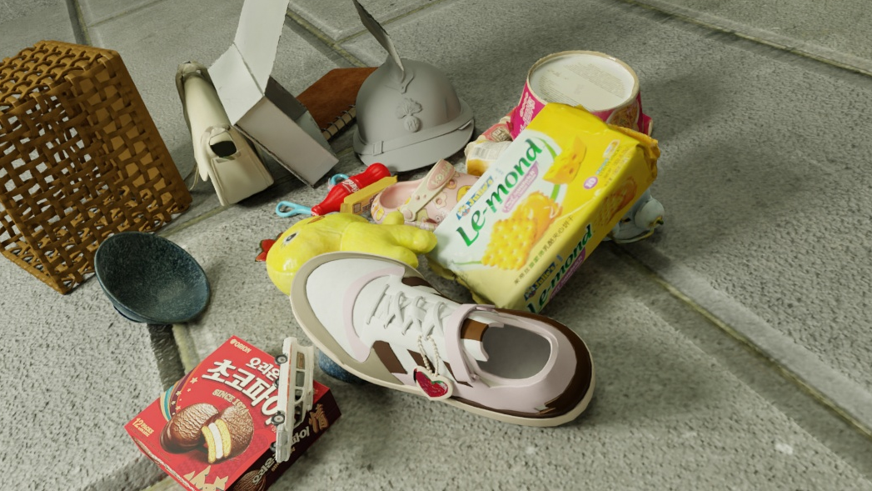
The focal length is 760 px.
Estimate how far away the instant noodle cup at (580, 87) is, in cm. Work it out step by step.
Opposite edges: (509, 122), (650, 119)
True span across the line of sight ≈ 17.8 cm
Span in the image = √((650 − 509)² + (122 − 119)²) = 141 px
Distance from the camera = focal length × true span ÷ span in the image = 760 × 17.8 ÷ 141 = 95.9 cm
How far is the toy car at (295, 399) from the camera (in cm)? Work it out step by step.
Opposite edges: (295, 337), (284, 462)
True span across the line of sight ≈ 10.9 cm
Span in the image = √((295 − 284)² + (462 − 337)²) = 125 px
Distance from the camera = focal length × true span ÷ span in the image = 760 × 10.9 ÷ 125 = 66.3 cm
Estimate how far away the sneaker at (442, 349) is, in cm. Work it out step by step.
Opposite edges: (290, 289), (591, 401)
True span across the line of sight ≈ 27.2 cm
Span in the image = √((591 − 290)² + (401 − 289)²) = 321 px
Distance from the camera = focal length × true span ÷ span in the image = 760 × 27.2 ÷ 321 = 64.4 cm
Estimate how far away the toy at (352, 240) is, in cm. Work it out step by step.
Opposite edges: (266, 269), (434, 234)
True span across the line of sight ≈ 18.5 cm
Span in the image = √((434 − 266)² + (269 − 234)²) = 172 px
Distance from the camera = focal length × true span ÷ span in the image = 760 × 18.5 ÷ 172 = 81.7 cm
